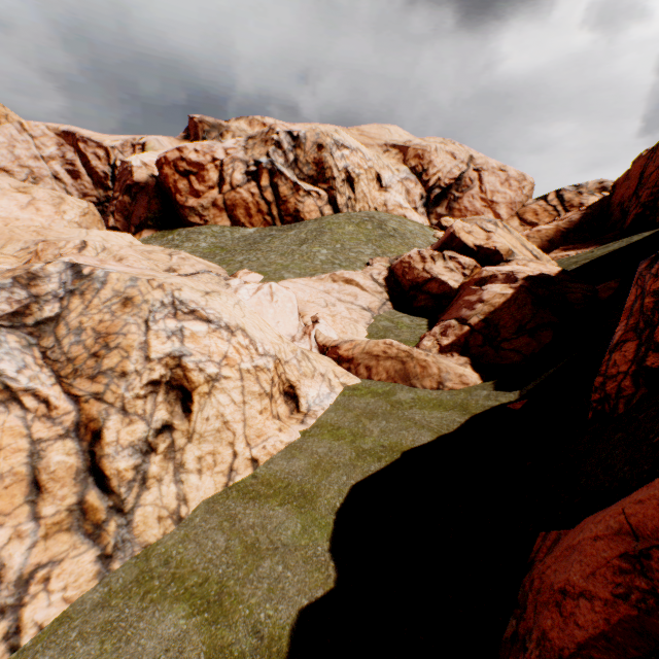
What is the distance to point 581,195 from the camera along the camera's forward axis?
60.2m

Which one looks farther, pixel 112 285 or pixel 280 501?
pixel 112 285

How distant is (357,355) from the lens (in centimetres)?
1631

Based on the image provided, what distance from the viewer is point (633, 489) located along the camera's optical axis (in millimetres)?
4984

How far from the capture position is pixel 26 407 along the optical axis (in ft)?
25.7

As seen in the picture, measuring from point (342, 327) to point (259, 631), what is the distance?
1549cm

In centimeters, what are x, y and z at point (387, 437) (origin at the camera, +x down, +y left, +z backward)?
(378, -205, -1159)

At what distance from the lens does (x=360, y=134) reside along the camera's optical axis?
6869 centimetres

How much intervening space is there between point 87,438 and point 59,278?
5.22 metres

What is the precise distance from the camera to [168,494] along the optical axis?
9.13 meters

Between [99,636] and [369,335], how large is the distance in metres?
16.9

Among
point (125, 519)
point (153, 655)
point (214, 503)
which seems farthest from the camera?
point (214, 503)

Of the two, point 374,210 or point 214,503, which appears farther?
point 374,210

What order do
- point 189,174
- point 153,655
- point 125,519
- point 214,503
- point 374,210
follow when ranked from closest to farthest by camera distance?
1. point 153,655
2. point 125,519
3. point 214,503
4. point 189,174
5. point 374,210

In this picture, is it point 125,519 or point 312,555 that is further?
point 125,519

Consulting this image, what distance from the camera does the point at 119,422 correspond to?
27.8 ft

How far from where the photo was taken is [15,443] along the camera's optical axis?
7.59 m

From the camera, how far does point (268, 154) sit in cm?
4653

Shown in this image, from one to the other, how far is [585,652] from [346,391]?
11.2 m

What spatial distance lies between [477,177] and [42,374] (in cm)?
7387

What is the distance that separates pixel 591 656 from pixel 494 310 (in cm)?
1544

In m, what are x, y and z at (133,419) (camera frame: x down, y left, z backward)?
(2.37, 5.15, -8.66)

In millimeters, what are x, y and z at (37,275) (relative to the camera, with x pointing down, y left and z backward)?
(-1614, 8714, -9836)
